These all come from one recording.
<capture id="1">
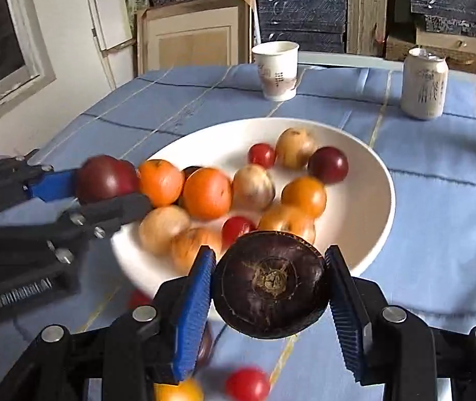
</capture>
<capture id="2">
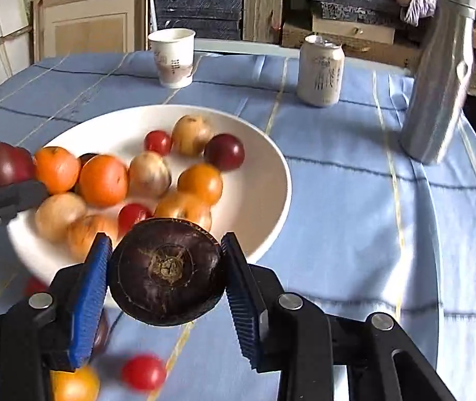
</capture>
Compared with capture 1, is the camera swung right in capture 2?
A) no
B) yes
B) yes
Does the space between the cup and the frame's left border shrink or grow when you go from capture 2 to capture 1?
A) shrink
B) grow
B) grow
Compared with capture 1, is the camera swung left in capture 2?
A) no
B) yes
A) no
